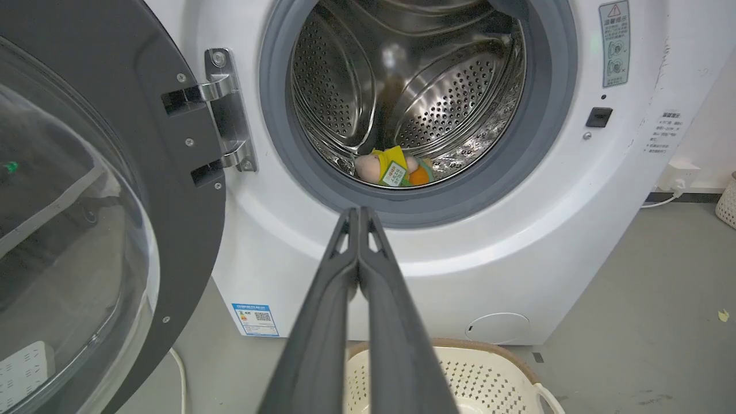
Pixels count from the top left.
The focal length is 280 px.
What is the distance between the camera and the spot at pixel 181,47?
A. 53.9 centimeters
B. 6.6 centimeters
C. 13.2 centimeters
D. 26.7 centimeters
D. 26.7 centimeters
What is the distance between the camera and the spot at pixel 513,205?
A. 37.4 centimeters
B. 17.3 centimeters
A. 37.4 centimeters
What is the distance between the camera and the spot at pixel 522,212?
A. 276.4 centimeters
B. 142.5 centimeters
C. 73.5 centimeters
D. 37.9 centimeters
D. 37.9 centimeters
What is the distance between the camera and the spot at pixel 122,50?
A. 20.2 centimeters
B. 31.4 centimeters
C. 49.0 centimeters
A. 20.2 centimeters
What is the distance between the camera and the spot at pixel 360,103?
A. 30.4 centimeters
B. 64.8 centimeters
B. 64.8 centimeters
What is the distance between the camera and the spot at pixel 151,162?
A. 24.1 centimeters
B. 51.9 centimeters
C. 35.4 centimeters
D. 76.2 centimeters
A. 24.1 centimeters
